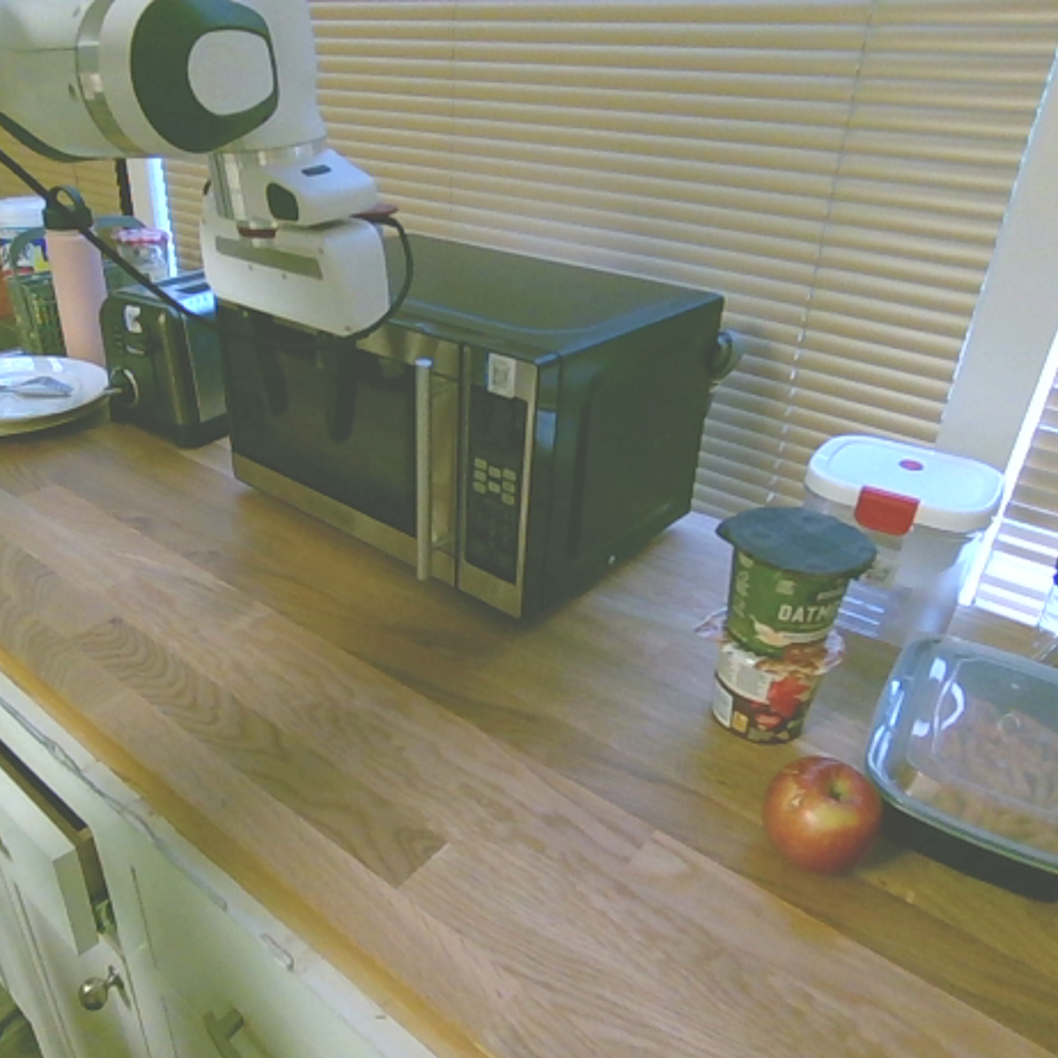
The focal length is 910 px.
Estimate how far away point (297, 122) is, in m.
0.619
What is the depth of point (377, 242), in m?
0.632
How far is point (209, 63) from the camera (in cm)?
53.1
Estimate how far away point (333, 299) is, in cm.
64.2
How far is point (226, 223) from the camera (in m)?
0.708
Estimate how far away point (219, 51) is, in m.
0.533
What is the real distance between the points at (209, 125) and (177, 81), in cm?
3.0
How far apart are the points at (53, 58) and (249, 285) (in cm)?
21.2
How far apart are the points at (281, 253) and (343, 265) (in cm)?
8.0
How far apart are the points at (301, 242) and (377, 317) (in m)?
0.073
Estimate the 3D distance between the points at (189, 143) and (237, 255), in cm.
16.6
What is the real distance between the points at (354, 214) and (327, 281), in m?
0.049
